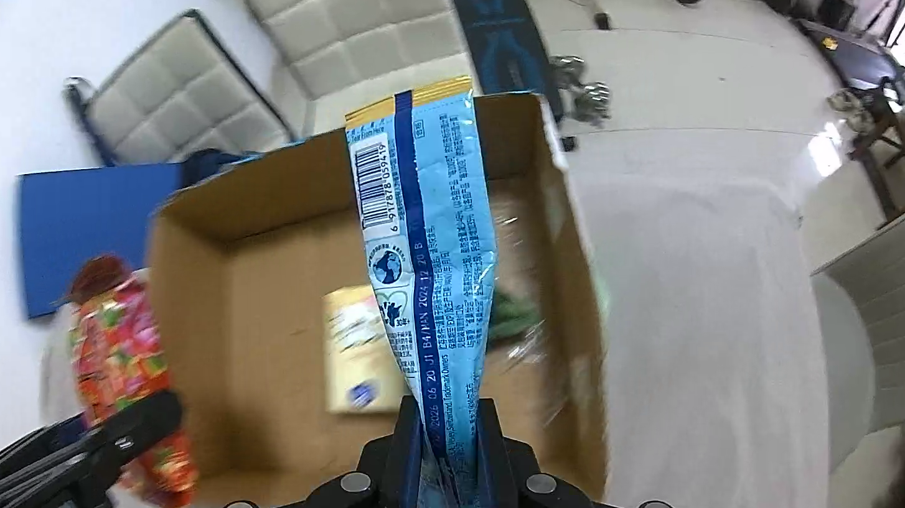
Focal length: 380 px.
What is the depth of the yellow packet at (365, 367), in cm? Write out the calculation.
True size ≈ 9.7 cm
Edges: (362, 285), (367, 414)
Size in pixels = √((367 − 362)² + (414 − 285)²) = 129 px
Depth = focal length × true size ÷ size in pixels = 380 × 9.7 ÷ 129 = 28.6 cm
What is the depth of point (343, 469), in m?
0.305
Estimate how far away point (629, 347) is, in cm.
28.3
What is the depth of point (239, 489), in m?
0.263
